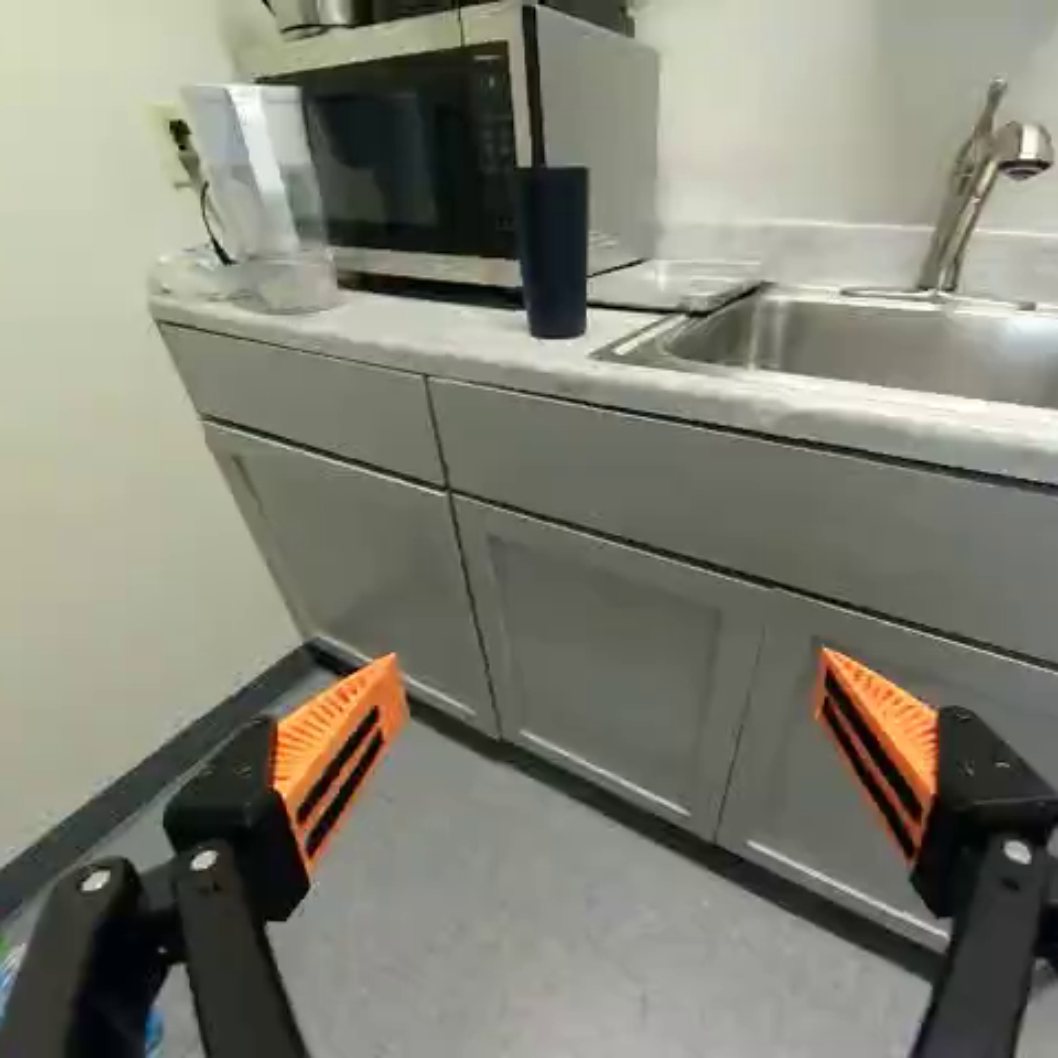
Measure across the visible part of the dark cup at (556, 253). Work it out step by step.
Real span ~ 7.2 cm
Edge pixels: (519, 253), (585, 253)
Span in the image = 585 - 519 = 66 px
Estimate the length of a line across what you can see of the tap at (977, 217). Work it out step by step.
Real span ~ 23.1 cm
Edge pixels: (942, 293), (1023, 121)
Span in the image = sqrt((1023 - 942)**2 + (293 - 121)**2) = 190 px
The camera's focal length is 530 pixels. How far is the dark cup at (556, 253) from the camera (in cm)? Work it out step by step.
Depth = focal length * real span / span in the image = 530 * 7.2 / 66 = 57.8 cm
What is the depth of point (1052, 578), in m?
0.425
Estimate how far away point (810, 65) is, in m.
0.786
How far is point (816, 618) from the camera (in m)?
0.553
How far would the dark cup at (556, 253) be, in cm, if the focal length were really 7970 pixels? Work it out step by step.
Depth = focal length * real span / span in the image = 7970 * 7.2 / 66 = 869.5 cm
